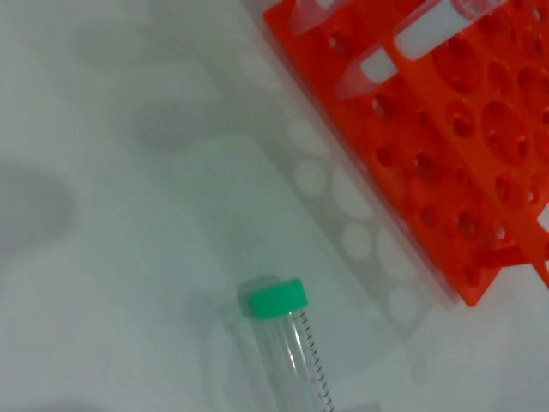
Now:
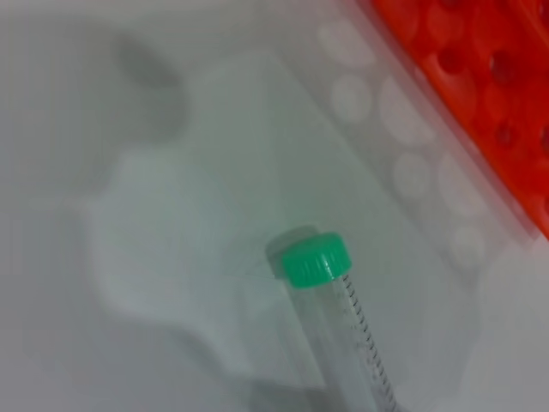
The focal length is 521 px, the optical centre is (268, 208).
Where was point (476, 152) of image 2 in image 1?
[407, 230]
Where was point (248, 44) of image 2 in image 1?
[233, 129]
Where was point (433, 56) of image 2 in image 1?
[372, 152]
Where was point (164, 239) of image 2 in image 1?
[156, 270]
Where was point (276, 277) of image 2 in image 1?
[244, 313]
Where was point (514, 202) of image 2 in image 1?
[438, 274]
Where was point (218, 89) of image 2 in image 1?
[208, 159]
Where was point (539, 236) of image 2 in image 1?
[460, 301]
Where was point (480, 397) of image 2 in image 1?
out of view
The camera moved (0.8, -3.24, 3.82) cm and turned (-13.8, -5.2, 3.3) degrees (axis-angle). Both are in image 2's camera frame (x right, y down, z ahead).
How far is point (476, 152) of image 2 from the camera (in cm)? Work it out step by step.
Match in image 1: (407, 230)
Lens distortion: small
Corrected for the turn = (407, 230) rotated by (13.8, 5.2, -3.3) degrees = (460, 92)
Parallax in y = 92 - 152 = -60 px
Pixels from centre = 92 - 208 = -116 px
Depth = (focal length · move down - pixels from centre · move ahead) / parallax = (521 · (-3.24) - (-116) · 3.82) / (-60) = (-1688.04 - (-443.12)) / (-60) = -1244.92 / (-60) = 20.7 cm
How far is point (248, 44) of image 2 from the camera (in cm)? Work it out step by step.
Match in image 1: (233, 129)
Lens distortion: small
Corrected for the turn = (233, 129) rotated by (13.8, 5.2, -3.3) degrees = (271, -6)
Parallax in y = -6 - 44 = -50 px
Pixels from centre = -6 - 208 = -214 px
Depth = (focal length · move down - pixels from centre · move ahead) / parallax = (521 · (-3.24) - (-214) · 3.82) / (-50) = (-1688.04 - (-817.48)) / (-50) = -870.56 / (-50) = 17.4 cm
